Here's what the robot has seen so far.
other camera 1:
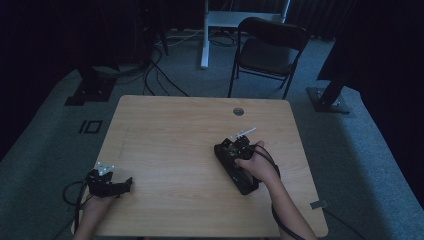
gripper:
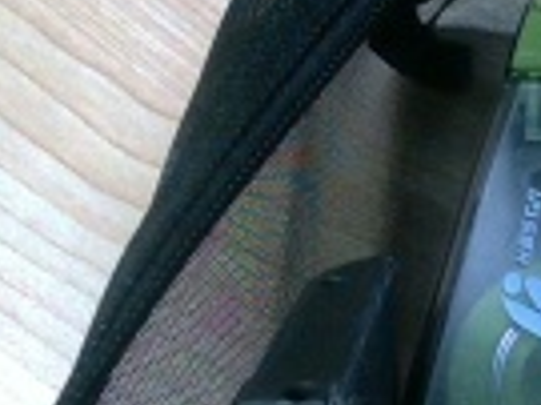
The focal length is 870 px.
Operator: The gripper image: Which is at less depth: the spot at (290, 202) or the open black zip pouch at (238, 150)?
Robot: The open black zip pouch at (238, 150)
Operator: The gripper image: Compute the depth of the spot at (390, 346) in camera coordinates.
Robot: 9.4 centimeters
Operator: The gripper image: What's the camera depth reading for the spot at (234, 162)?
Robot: 8.5 centimeters
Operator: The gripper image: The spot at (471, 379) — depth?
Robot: 8.3 centimeters
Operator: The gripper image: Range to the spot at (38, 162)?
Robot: 18.9 centimeters
